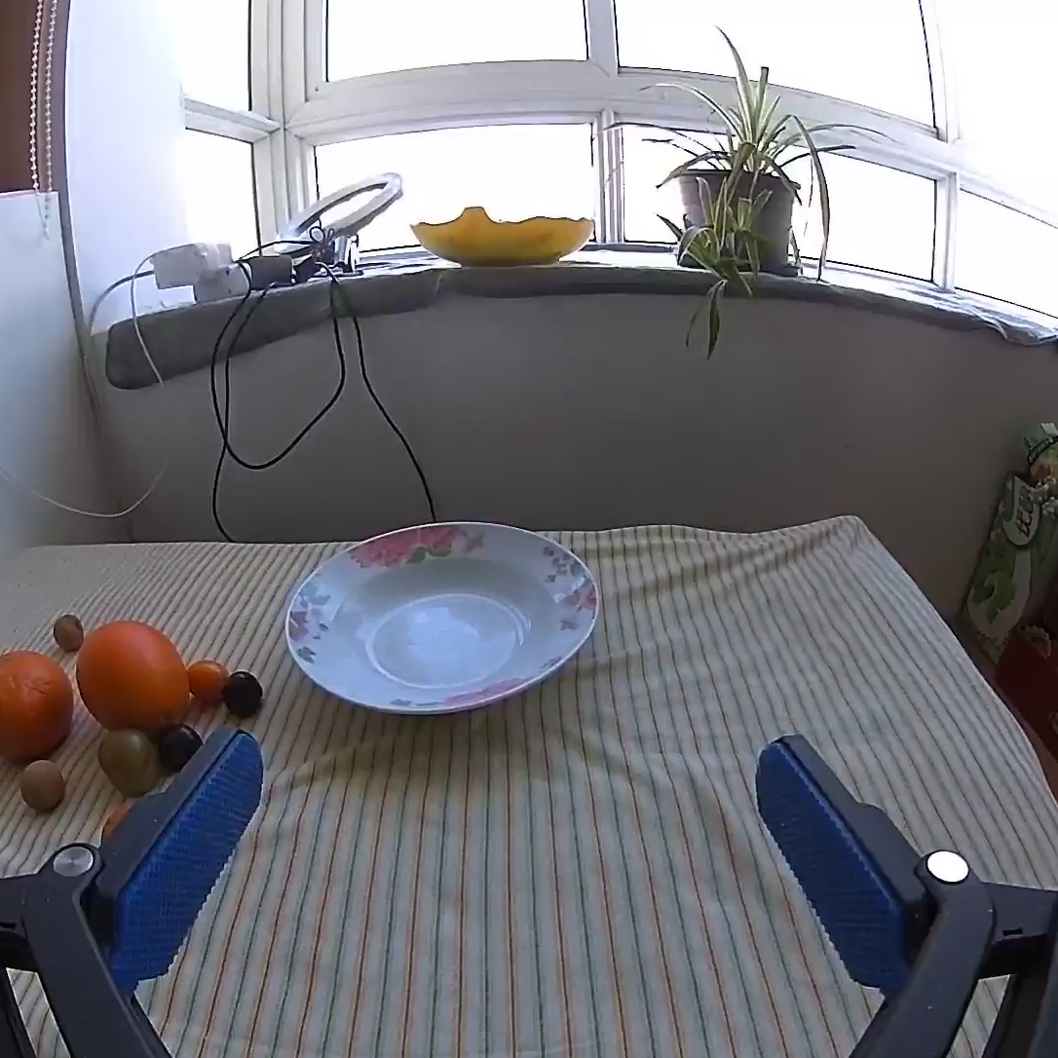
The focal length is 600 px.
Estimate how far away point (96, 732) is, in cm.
28.6
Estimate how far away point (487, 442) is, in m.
0.617
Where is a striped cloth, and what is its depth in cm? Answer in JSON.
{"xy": [513, 955], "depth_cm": 18.6}
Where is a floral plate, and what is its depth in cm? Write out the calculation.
Location: (449, 616)
Edges: (286, 642), (597, 594)
Size in the image = √((597 − 286)² + (642 − 594)²) = 315 px
Real size ≈ 17.4 cm
Depth = focal length × real size / size in the image = 600 × 17.4 / 315 = 33.1 cm
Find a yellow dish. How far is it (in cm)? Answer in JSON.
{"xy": [476, 243], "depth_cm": 51.8}
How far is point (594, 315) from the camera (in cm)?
54.3
